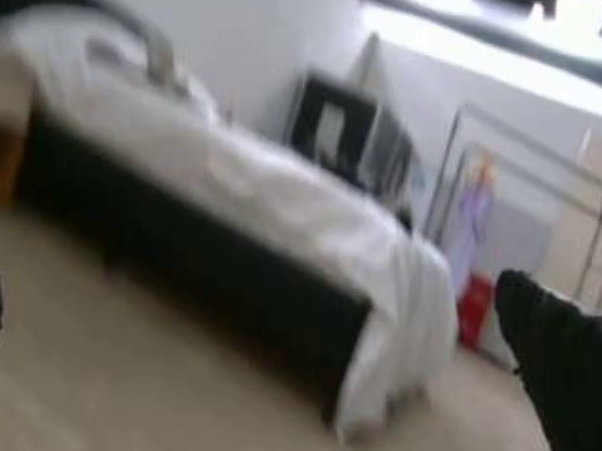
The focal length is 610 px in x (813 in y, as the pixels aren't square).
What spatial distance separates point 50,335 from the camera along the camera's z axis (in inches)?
56.12

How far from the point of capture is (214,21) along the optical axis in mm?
4112

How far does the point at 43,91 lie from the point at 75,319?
1000 millimetres

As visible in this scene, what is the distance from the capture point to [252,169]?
81.19 inches

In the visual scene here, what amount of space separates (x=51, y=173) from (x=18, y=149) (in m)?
0.152

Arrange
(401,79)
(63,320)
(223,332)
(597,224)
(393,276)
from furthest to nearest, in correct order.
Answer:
(401,79), (597,224), (223,332), (393,276), (63,320)

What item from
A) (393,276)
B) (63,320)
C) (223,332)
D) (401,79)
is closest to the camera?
(63,320)

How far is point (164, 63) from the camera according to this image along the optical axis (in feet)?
9.784

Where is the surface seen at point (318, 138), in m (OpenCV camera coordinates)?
(0.126, -0.545, 5.254)

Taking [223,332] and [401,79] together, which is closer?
[223,332]

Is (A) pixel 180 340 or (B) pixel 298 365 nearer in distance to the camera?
(A) pixel 180 340

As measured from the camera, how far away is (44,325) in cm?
146.8

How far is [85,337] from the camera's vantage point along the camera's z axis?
152.3 centimetres

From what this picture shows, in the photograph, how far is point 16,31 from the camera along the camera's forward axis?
2.393 metres

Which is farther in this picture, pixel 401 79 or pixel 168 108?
pixel 401 79

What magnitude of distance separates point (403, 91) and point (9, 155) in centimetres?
515.5

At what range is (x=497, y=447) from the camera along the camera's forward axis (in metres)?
2.831

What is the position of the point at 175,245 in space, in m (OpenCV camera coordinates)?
(-0.446, 0.051, 2.140)

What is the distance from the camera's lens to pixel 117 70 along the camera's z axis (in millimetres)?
2423

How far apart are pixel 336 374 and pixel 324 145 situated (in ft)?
11.132

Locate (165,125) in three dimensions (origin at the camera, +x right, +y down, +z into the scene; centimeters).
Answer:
(-49.2, -27.4, 219.6)

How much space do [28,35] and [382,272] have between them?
5.227 feet

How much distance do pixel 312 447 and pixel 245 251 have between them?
0.586 meters
